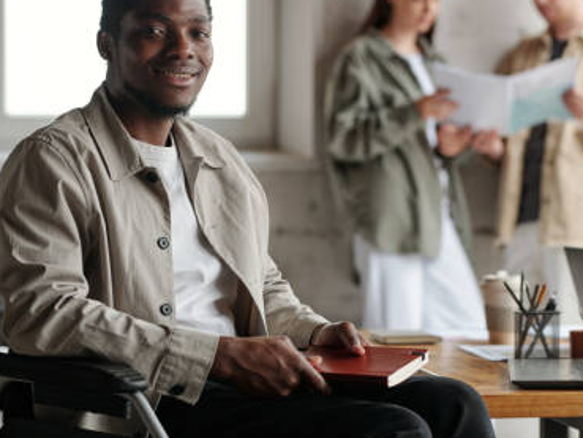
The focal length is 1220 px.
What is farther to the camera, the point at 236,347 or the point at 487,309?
the point at 487,309

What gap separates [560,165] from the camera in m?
3.99

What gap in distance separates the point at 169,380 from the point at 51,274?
0.77ft

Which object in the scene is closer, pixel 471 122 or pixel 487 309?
pixel 487 309

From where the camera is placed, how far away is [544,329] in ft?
7.10

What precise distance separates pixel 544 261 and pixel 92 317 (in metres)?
2.50

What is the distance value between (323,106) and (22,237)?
2471 mm

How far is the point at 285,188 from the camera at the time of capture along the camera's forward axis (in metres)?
4.23

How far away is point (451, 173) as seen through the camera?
4.07m

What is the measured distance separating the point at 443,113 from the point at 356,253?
0.60 metres

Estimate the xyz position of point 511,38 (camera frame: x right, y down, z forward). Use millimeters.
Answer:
(771, -632, 4285)

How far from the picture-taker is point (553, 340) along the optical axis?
2.16 metres

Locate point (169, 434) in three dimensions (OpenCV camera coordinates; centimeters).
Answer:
(-18, 33, 186)

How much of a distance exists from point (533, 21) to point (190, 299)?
8.52ft

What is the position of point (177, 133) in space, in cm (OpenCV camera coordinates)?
(-20, -15, 217)

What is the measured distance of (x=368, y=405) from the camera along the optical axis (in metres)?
1.73

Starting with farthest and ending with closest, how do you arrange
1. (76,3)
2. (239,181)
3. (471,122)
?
(76,3), (471,122), (239,181)

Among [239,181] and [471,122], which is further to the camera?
[471,122]

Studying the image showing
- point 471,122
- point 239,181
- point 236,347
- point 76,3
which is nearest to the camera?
point 236,347

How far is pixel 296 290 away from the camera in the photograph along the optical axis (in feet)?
14.0

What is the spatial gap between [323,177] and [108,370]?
261cm

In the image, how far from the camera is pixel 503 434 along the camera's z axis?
4.25 metres

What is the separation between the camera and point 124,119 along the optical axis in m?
2.10
